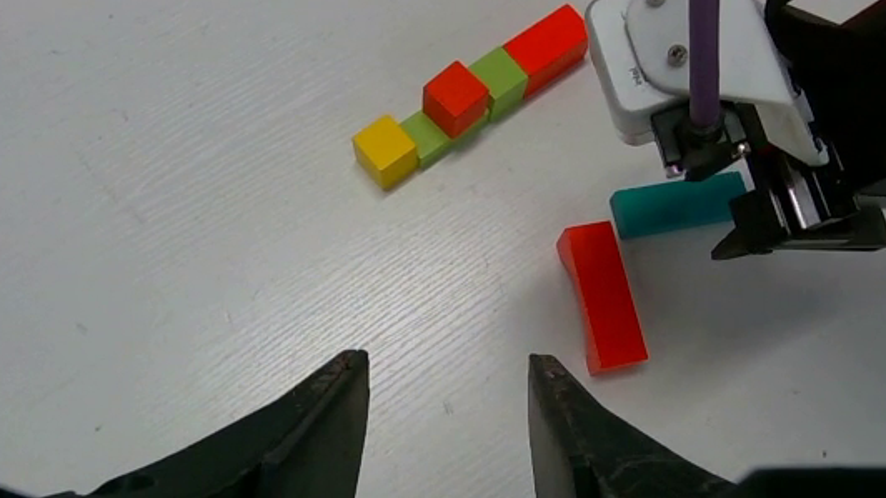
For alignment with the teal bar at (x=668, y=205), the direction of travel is right.
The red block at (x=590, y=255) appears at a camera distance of 337mm.
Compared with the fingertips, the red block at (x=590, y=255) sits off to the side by 67mm to the right.
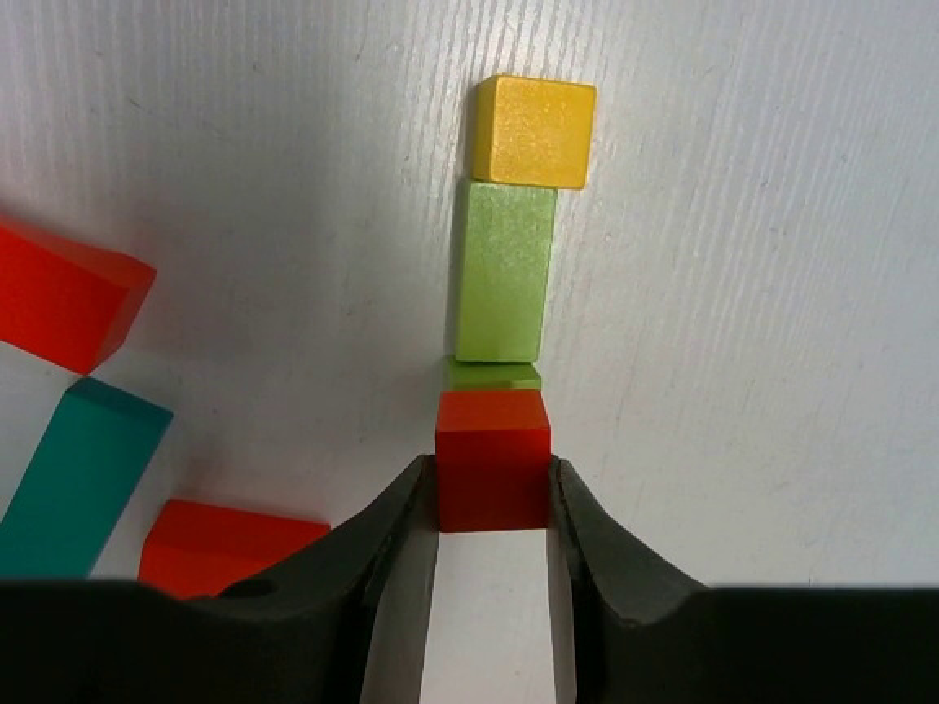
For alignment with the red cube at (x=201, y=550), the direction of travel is left.
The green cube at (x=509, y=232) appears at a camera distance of 172mm.
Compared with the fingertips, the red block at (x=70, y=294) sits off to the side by 98mm to the left.
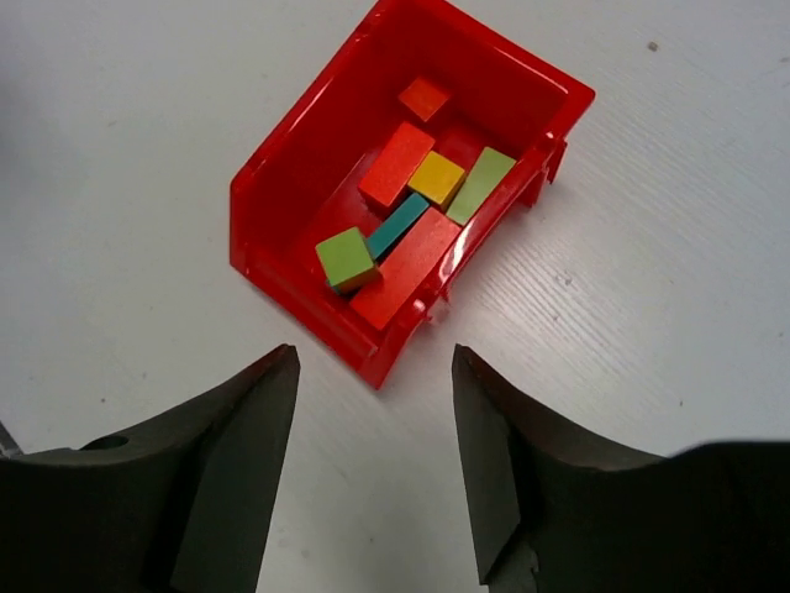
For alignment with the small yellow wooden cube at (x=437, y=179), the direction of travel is right.
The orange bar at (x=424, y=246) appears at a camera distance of 277mm.
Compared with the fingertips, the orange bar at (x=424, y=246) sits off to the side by 22mm to the right.
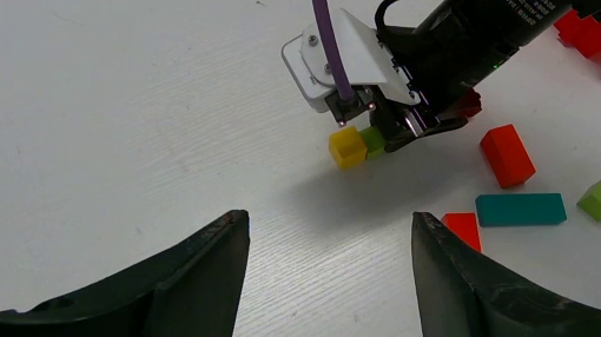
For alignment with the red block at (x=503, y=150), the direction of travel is right.
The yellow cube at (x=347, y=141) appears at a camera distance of 400mm.
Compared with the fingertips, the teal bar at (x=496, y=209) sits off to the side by 136mm to the right.
